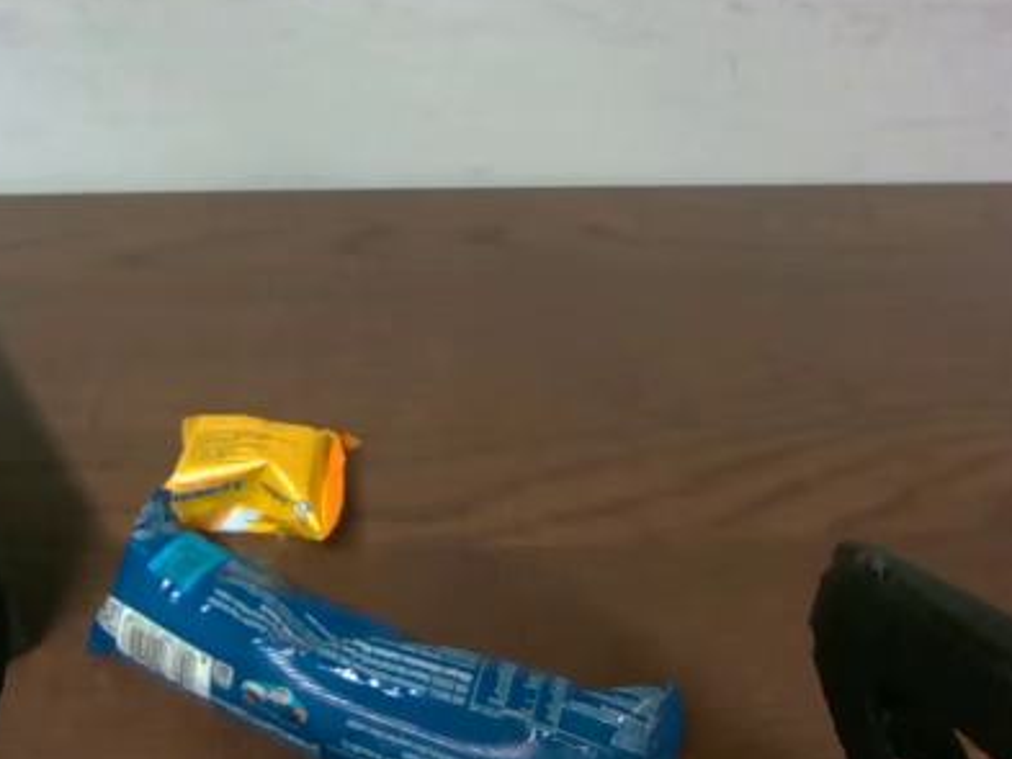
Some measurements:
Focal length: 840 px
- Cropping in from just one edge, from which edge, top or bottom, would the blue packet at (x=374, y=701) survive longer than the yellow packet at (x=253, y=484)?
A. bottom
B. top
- B
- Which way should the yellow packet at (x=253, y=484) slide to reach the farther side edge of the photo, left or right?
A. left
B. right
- B
